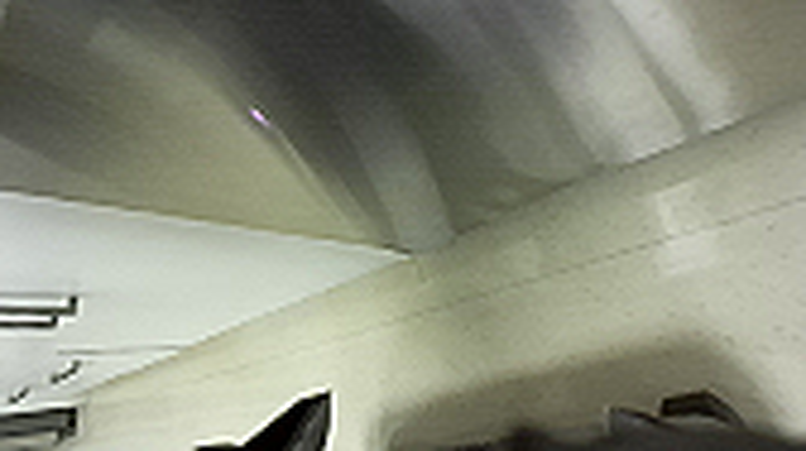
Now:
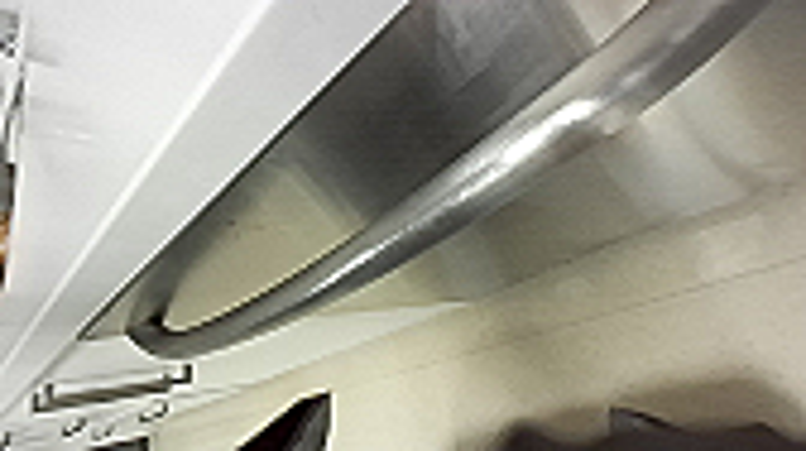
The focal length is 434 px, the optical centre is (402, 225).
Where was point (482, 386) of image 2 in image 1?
[416, 354]
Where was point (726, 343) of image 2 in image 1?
[677, 305]
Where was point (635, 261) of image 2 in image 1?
[587, 216]
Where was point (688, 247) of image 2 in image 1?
[644, 200]
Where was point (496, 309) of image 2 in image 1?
[438, 270]
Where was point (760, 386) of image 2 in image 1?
[709, 352]
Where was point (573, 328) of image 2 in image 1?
[516, 290]
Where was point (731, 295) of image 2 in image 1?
[686, 252]
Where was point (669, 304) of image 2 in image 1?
[619, 263]
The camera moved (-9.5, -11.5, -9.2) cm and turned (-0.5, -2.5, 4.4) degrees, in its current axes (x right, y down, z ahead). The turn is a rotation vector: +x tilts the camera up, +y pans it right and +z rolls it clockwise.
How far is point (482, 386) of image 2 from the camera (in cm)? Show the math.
Match in image 1: (416, 354)
Lens distortion: small
With the camera's turn undone = (416, 354) rotated by (0.5, 2.5, -4.4) degrees = (445, 348)
Shift in y = 348 - 386 = -38 px
Pixels from centre = 348 - 225 = 123 px
Depth = (focal length × move down - pixels from centre × move ahead) / shift = (434 × (-11.5) - 123 × (-9.2)) / (-38) = (-4991 - (-1131.6)) / (-38) = -3859.4 / (-38) = 101.6 cm
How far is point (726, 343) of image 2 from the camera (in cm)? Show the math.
Match in image 1: (677, 305)
Lens distortion: small
With the camera's turn undone = (677, 305) rotated by (0.5, 2.5, -4.4) degrees = (709, 281)
Shift in y = 281 - 343 = -62 px
Pixels from centre = 281 - 225 = 56 px
Depth = (focal length × move down - pixels from centre × move ahead) / shift = (434 × (-11.5) - 56 × (-9.2)) / (-62) = (-4991 - (-515.2)) / (-62) = -4475.8 / (-62) = 72.2 cm
